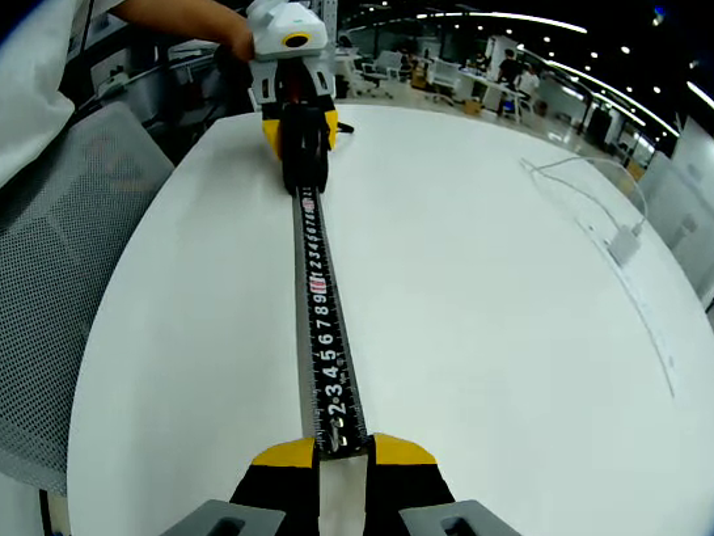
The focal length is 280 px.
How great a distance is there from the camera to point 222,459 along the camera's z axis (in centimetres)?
10.6

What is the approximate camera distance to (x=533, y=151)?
1.533 ft

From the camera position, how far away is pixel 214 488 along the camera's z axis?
0.09 meters

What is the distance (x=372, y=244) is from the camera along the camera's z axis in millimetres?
221

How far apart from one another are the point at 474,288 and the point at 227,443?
0.20m

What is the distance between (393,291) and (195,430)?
0.15 meters

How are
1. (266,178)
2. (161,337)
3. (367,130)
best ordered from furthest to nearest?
(367,130)
(266,178)
(161,337)

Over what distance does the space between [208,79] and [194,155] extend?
3.159 feet

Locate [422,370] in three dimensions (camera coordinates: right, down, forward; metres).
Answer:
(0.039, 0.059, 0.152)

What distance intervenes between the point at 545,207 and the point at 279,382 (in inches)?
14.37

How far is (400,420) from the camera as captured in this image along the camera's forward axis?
132 millimetres

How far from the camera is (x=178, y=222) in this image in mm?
241

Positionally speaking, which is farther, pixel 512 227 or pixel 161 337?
pixel 512 227

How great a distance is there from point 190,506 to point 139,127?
45.6 cm

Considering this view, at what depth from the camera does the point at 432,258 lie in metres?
0.21

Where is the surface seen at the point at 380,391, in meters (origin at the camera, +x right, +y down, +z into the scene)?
(0.014, 0.068, 0.143)

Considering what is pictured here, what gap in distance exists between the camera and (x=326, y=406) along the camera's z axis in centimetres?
11.9

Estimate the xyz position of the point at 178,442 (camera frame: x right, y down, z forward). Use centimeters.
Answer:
(-9.9, 9.4, 10.7)

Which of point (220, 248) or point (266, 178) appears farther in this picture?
point (266, 178)

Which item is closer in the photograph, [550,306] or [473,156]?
[550,306]

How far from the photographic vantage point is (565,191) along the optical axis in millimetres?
353

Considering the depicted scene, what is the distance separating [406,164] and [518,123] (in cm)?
463.9

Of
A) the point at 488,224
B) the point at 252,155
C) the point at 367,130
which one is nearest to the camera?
the point at 488,224
